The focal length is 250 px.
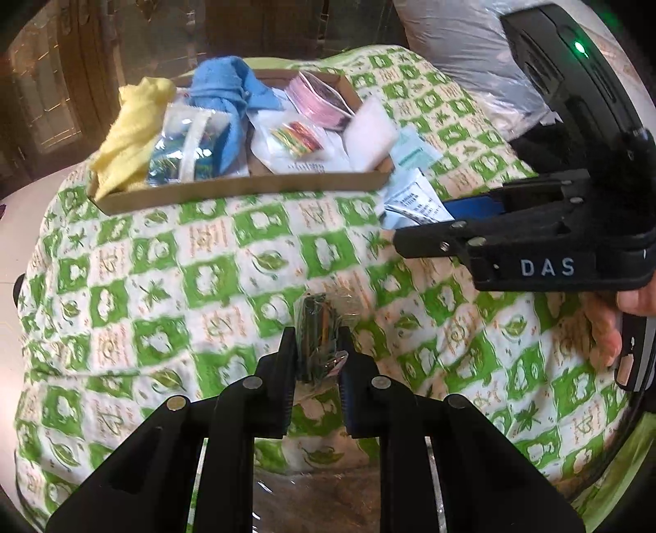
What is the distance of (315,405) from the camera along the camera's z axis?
0.15 metres

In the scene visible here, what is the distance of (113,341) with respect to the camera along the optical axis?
0.14 metres

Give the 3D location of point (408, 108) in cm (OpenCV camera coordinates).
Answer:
(14.0, -24.5, 30.9)

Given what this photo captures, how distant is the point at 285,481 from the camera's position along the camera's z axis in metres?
0.11

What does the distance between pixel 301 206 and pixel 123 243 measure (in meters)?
0.17

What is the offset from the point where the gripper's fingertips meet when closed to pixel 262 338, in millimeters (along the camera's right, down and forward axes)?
(-36, 12, 34)

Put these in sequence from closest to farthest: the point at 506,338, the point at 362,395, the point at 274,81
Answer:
the point at 362,395
the point at 506,338
the point at 274,81

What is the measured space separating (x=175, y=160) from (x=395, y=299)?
0.23 m

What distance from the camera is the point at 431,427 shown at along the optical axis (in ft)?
0.20

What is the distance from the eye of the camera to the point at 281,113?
0.24m

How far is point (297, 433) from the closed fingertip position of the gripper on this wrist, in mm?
70

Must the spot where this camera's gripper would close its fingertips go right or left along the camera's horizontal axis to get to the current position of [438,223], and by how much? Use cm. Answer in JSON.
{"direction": "right", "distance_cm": 6.1}

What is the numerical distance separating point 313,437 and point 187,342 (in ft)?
0.34

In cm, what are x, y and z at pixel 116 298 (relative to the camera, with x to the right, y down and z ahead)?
(-15.9, 2.3, 15.4)

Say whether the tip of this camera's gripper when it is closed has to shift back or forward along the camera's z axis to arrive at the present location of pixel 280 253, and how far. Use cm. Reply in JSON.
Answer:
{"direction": "forward", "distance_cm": 6.3}

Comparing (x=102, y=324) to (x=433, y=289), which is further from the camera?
(x=433, y=289)

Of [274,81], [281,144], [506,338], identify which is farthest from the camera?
[274,81]

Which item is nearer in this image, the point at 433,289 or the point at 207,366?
the point at 207,366

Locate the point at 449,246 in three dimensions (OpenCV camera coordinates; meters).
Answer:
(0.063, -0.011, 0.108)

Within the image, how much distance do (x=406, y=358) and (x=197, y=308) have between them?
0.523 ft

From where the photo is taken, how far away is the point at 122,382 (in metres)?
0.12

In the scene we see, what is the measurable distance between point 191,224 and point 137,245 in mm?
54

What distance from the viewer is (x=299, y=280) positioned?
0.620 ft

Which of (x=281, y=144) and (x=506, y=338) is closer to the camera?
(x=506, y=338)

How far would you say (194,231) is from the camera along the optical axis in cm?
19.2

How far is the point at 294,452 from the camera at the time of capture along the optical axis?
0.13 meters

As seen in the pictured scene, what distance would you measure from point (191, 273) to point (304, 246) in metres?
0.09
